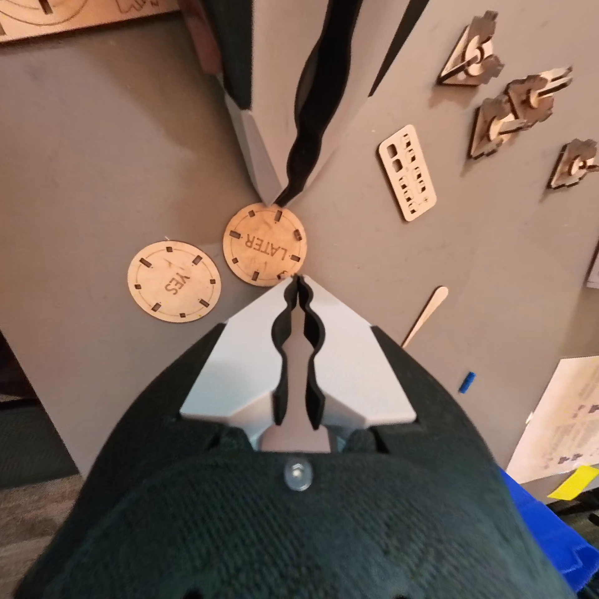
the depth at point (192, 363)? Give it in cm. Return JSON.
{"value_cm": 8}

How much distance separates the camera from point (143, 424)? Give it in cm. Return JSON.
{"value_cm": 6}

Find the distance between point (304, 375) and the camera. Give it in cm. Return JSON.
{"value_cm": 21}

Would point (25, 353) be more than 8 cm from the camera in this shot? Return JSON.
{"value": true}

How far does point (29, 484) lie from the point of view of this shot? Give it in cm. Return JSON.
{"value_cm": 25}

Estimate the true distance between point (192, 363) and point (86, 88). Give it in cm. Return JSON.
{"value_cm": 14}

